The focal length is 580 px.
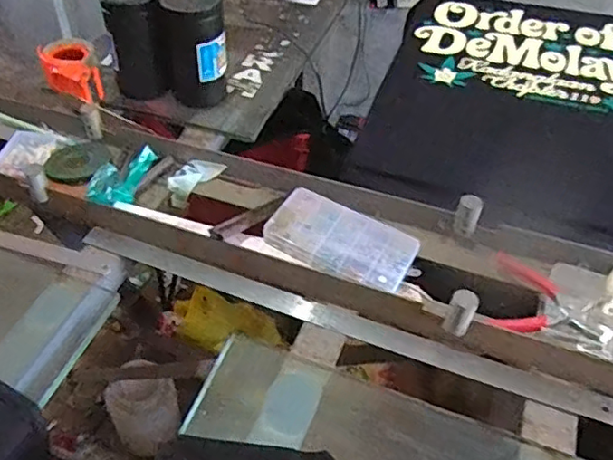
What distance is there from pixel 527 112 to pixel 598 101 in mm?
129

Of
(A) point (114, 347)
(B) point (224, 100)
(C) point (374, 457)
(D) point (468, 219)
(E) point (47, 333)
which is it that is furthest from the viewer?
(A) point (114, 347)

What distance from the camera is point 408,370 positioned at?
649 millimetres

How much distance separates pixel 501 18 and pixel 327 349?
2.867 ft

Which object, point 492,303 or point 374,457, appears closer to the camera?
point 374,457

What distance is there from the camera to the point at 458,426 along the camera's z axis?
59.8 centimetres

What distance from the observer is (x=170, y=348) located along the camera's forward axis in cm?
156.4

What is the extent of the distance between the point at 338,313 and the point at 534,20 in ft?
2.743

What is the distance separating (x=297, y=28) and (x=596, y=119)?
0.558m

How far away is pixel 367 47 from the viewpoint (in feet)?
6.962

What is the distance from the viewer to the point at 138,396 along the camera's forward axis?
4.391 feet

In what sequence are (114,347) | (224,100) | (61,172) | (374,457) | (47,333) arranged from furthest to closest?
(114,347) → (224,100) → (61,172) → (47,333) → (374,457)

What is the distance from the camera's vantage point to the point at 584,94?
1.025 m

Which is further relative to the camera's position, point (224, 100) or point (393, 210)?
point (224, 100)

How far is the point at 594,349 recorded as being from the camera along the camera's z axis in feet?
2.065

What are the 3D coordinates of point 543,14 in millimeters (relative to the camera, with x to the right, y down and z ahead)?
(473, -437, 1239)

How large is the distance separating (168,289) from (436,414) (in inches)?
50.40

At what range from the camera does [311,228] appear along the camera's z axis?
74.0 centimetres

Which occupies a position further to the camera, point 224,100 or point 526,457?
point 224,100

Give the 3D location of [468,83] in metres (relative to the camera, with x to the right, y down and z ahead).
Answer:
(0.275, -0.253, 1.043)

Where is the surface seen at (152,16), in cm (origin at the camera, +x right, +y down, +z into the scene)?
(-24.4, -33.6, 89.2)

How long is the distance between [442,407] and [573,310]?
17.7 centimetres

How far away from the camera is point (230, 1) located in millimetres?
1268
